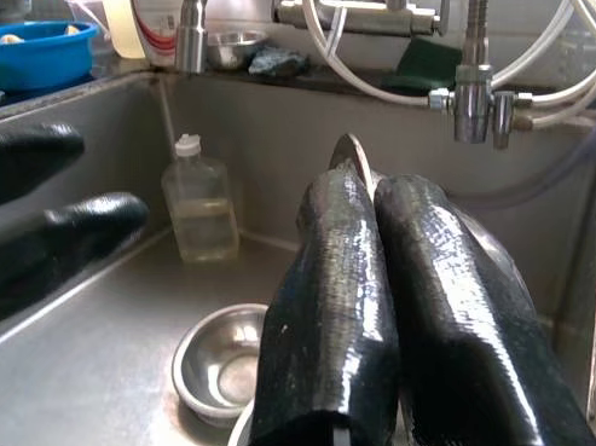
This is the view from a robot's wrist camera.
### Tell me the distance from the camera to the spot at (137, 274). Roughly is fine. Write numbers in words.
six hundred thirty millimetres

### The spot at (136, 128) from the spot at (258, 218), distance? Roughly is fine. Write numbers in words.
one hundred ninety millimetres

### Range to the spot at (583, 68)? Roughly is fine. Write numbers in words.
three hundred eighty-one millimetres

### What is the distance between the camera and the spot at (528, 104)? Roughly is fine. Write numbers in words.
three hundred five millimetres

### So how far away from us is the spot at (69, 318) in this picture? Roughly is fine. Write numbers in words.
five hundred seventy-four millimetres

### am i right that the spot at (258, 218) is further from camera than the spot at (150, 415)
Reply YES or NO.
YES

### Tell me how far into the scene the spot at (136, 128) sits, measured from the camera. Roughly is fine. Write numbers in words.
six hundred twenty-four millimetres

